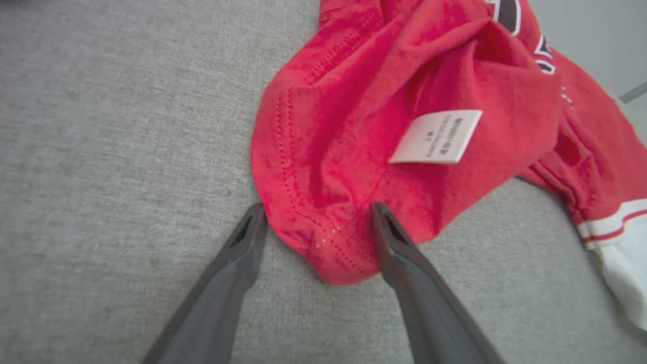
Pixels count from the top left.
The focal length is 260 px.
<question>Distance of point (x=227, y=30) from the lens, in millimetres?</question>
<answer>approx. 130 millimetres</answer>
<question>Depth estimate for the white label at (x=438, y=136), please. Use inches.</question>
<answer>approx. 4.1 inches</answer>
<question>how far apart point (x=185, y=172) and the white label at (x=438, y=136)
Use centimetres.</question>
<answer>approx. 9.9 centimetres</answer>
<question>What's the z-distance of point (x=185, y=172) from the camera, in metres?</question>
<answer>approx. 0.094 metres</answer>
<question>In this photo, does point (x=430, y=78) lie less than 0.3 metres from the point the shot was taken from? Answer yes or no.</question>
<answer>yes</answer>
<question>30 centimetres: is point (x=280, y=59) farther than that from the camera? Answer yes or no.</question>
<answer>no</answer>
